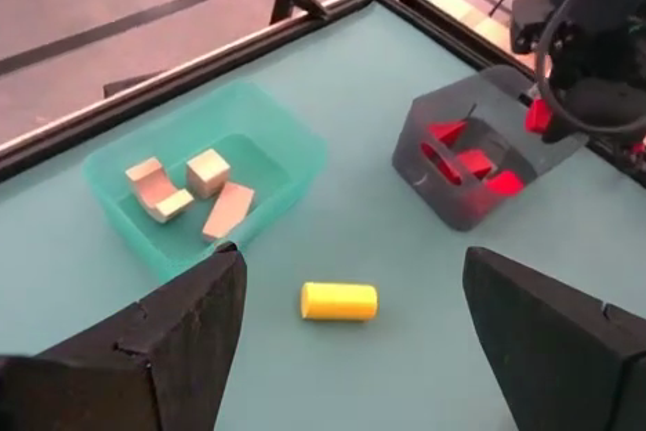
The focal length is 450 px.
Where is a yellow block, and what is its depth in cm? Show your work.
Pixel: (333, 301)
Opposite edges: (301, 301), (377, 301)
Apparent span = 377 - 301 = 76 px
Physical span ~ 6.5 cm
Distance = focal length * physical span / apparent span = 450 * 6.5 / 76 = 38.5 cm
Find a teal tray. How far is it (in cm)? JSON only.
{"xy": [232, 120], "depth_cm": 48.1}
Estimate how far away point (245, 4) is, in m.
2.111
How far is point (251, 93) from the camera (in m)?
0.452
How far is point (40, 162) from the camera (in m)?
0.411
